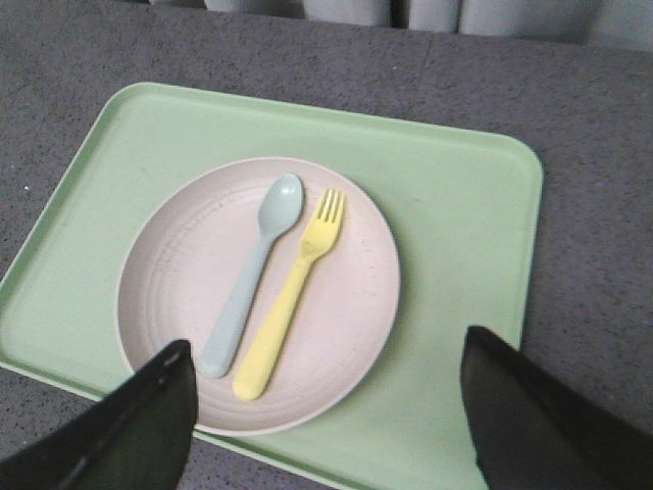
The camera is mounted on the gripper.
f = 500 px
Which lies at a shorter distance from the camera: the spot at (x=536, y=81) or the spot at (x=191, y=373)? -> the spot at (x=191, y=373)
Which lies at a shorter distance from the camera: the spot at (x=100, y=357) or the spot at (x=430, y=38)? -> the spot at (x=100, y=357)
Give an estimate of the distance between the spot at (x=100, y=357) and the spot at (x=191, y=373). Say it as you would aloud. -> thirty centimetres
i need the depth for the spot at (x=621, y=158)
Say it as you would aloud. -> thirty-eight centimetres
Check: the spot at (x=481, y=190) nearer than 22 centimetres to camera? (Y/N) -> N
